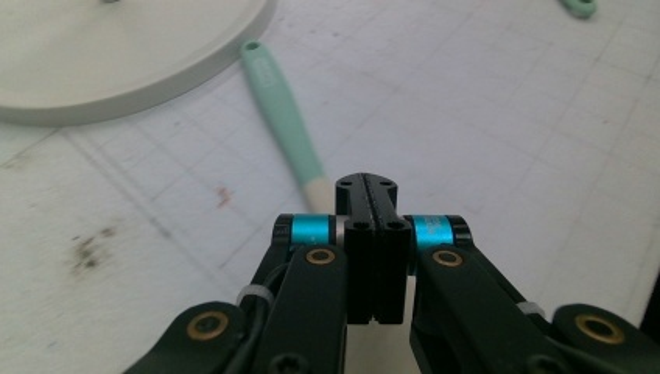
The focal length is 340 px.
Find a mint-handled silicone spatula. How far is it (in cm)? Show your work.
Location: (271, 91)
Endpoints: (274, 134), (302, 121)
Apparent size = √((302 - 274)² + (134 - 121)²) = 31 px
Actual size ≈ 1.5 cm
Depth = focal length × actual size / apparent size = 340 × 1.5 / 31 = 16.5 cm
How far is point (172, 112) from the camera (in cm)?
17.2
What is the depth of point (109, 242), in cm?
13.4
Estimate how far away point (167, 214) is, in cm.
14.0
